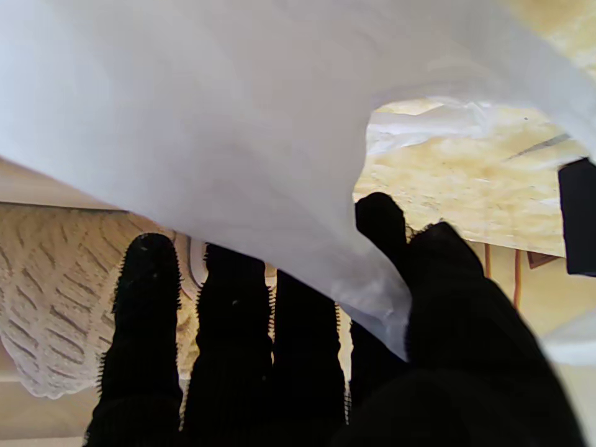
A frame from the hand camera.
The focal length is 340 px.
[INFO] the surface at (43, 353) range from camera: 28.6 centimetres
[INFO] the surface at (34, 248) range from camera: 30.3 centimetres
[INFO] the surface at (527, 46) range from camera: 12.4 centimetres
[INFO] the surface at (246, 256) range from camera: 10.6 centimetres
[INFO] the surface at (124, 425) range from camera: 8.5 centimetres
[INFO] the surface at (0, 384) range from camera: 27.4 centimetres
